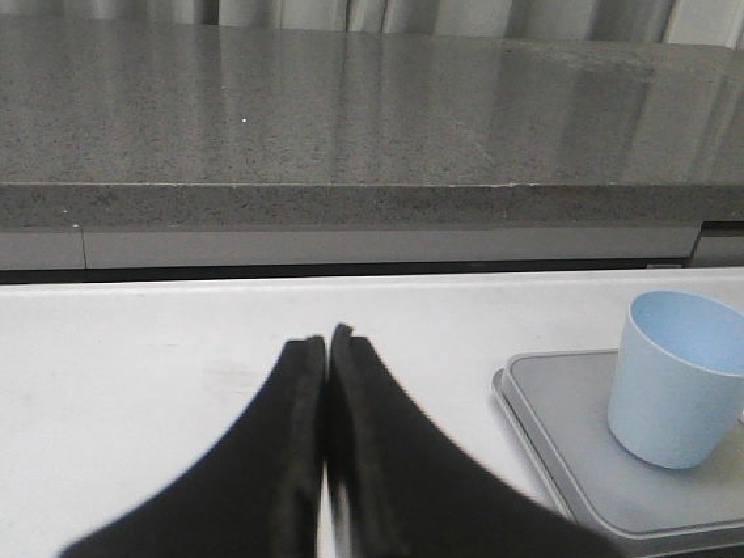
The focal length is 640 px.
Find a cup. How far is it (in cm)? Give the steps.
Location: (679, 381)
Opposite edges: (664, 467), (697, 294)
Apparent span = sqrt((697 - 664)^2 + (467 - 294)^2) = 176 px
Physical span ≈ 10.2 cm
Distance = focal length * physical span / apparent span = 640 * 10.2 / 176 = 37.1 cm
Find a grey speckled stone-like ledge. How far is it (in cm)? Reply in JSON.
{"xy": [46, 122], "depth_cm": 62.6}
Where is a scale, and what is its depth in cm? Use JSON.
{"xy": [675, 521], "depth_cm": 34.4}
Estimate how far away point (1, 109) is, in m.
0.651
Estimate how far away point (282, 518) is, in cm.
6.5
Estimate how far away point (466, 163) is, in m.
0.612
